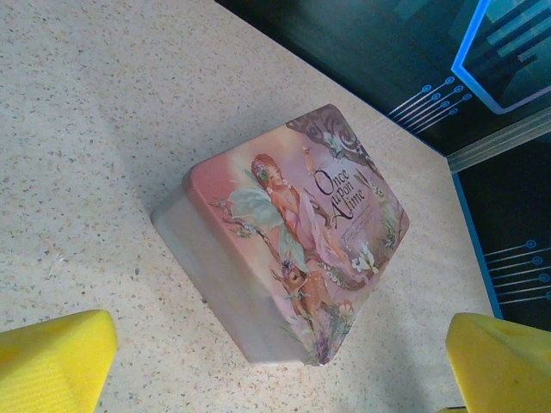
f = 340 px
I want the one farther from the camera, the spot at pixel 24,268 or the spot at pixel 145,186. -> The spot at pixel 145,186
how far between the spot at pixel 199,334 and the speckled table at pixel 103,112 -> Around 21.8 cm
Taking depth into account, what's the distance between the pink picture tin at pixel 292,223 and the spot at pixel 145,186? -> Around 13.9 cm
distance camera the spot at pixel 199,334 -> Around 28.5 cm
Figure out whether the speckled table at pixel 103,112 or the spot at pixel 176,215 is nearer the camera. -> The spot at pixel 176,215
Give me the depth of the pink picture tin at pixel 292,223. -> Around 28.1 cm
